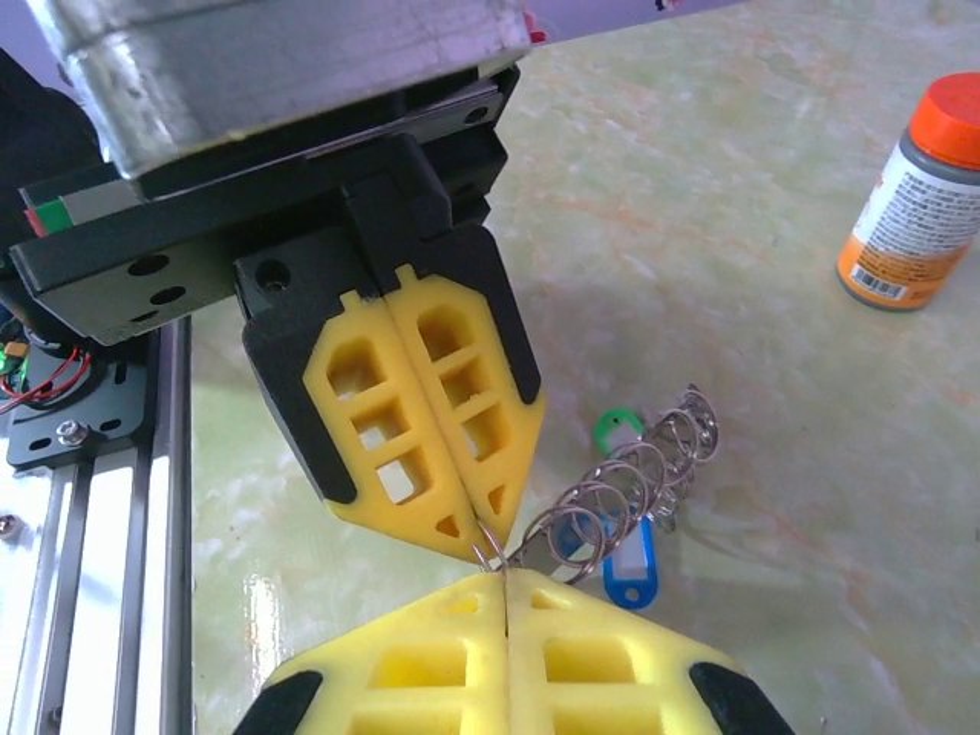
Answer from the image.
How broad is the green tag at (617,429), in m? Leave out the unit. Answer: 0.023
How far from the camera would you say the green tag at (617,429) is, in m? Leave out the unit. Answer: 0.288
